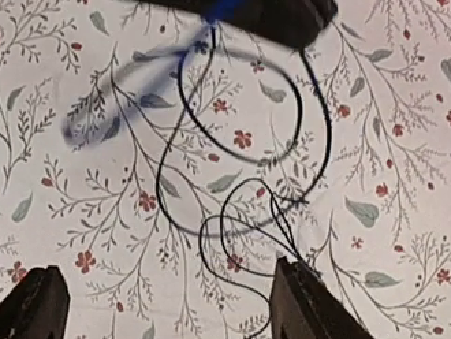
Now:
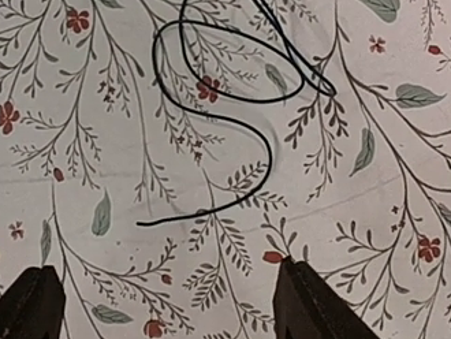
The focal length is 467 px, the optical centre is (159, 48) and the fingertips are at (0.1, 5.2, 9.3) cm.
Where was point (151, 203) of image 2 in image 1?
[184, 334]
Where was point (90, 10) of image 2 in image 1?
[158, 196]
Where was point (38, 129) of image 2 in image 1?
[109, 274]
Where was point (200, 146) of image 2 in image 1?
[223, 301]
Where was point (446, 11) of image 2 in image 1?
[412, 220]
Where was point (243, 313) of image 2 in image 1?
out of view
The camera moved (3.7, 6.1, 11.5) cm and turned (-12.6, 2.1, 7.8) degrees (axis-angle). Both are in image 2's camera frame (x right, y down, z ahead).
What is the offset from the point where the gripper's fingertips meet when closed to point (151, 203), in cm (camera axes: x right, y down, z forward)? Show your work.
In image 1: (184, 334)
Lens distortion: too large to triangulate
Depth by eye ≈ 25.1 cm
Right of the camera ≈ -0.4 cm
Down from the camera ≈ 8.6 cm
From the fingertips = (right, down, depth) - fingertips = (-0.4, 8.6, 25.1) - (0.1, 5.2, 9.3) = (-0.5, 3.4, 15.8) cm
Is that point where the fingertips would close? no
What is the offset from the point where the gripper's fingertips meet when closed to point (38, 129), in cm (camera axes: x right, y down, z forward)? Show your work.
In image 1: (109, 274)
Lens distortion: noticeable, but triangulation still works here
Without the rotation = (109, 274) rotated by (12.6, -2.1, -7.8) degrees = (118, 164)
Disparity in x = 118 - 38 = 80 px
Pixels from centre = 118 - 159 = -41 px
Depth = (focal length × move right - pixels from centre × move ahead) / disparity = (467 × 3.7 - (-41) × 11.5) / 80 = (1727.9 - (-471.5)) / 80 = 2199.4 / 80 = 27.5 cm
Right of the camera ≈ -7.3 cm
Down from the camera ≈ 4.9 cm
From the fingertips = (right, down, depth) - fingertips = (-7.3, 4.9, 27.5) - (0.1, 5.2, 9.3) = (-7.4, -0.3, 18.2) cm
Is that point where the fingertips would close? no
